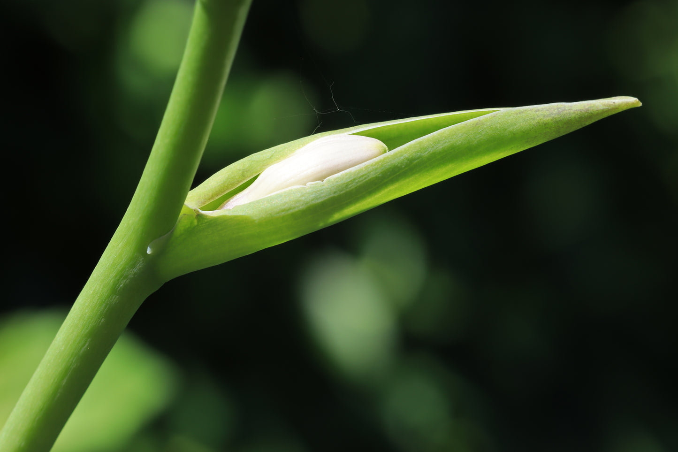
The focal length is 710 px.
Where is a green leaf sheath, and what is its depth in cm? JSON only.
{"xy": [363, 182], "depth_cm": 10.7}
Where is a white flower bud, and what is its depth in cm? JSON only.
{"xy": [311, 165], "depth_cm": 11.3}
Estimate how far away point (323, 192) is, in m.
0.10
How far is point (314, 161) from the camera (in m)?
0.11
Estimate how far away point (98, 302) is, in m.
0.10
